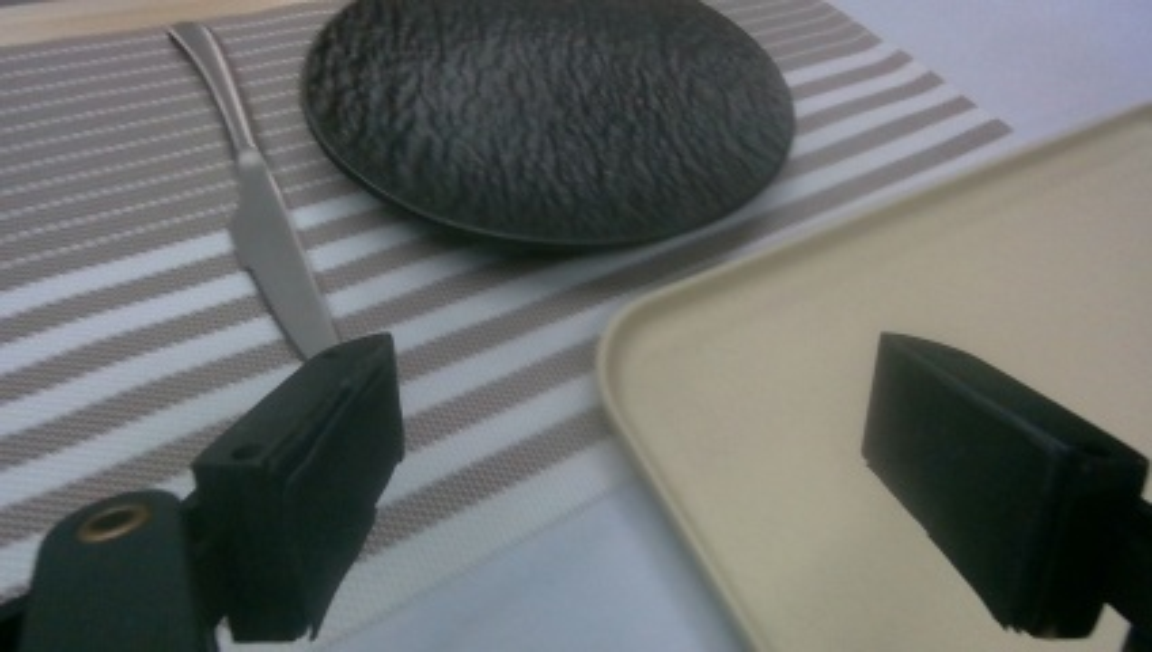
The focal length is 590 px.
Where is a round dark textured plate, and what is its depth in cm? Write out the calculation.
Location: (561, 123)
Endpoints: (311, 123), (792, 123)
Size in the image = 792 - 311 = 481 px
Actual size ≈ 19.6 cm
Depth = focal length × actual size / size in the image = 590 × 19.6 / 481 = 24.0 cm
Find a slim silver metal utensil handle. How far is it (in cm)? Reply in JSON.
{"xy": [270, 251], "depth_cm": 20.7}
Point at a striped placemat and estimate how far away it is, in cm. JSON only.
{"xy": [145, 349], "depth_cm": 18.2}
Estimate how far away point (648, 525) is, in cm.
16.9
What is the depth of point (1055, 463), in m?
0.06
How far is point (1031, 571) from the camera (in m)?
0.07
